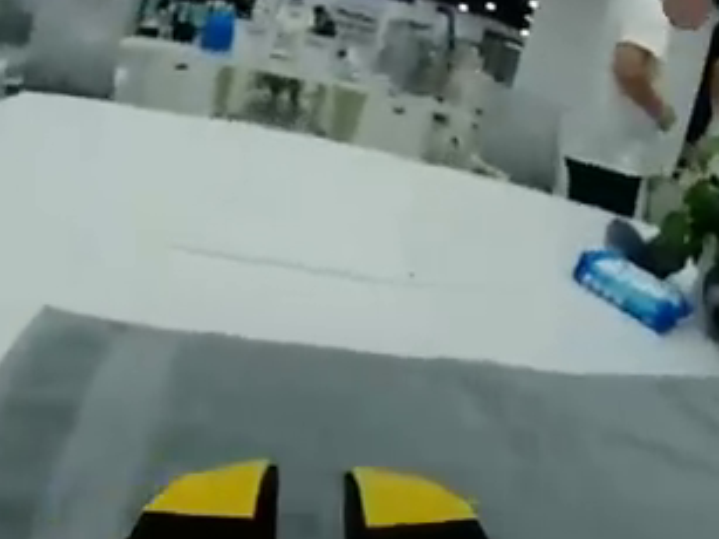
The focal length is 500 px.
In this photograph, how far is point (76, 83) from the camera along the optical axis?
5.934 ft

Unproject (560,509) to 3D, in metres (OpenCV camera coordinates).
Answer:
(0.123, 0.140, 0.253)

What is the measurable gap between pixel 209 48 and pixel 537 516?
10.788ft

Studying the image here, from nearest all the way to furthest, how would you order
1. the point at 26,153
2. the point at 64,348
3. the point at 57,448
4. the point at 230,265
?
the point at 57,448 → the point at 64,348 → the point at 230,265 → the point at 26,153

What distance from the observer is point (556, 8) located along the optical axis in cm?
343.4

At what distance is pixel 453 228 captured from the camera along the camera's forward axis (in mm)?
697

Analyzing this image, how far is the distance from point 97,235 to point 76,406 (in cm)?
22.0

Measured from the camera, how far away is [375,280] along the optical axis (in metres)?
0.473

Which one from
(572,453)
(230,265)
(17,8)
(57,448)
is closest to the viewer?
(57,448)

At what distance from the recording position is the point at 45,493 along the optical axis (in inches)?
6.84

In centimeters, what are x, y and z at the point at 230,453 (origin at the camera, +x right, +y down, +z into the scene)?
(-6.4, 9.5, 23.7)

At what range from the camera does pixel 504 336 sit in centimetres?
43.9

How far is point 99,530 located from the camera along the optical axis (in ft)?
0.558

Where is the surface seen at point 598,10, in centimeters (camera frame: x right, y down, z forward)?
(177.8, -182.6, 294.1)

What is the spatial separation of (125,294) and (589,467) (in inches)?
13.85

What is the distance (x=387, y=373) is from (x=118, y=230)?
0.903 feet

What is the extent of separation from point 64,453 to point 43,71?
7.200ft

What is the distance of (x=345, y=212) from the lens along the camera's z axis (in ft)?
2.069

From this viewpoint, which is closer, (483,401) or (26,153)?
(483,401)

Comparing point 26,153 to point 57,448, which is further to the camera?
point 26,153

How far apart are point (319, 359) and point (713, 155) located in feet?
2.199

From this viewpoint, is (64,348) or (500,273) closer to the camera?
(64,348)

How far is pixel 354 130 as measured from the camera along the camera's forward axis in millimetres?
2688
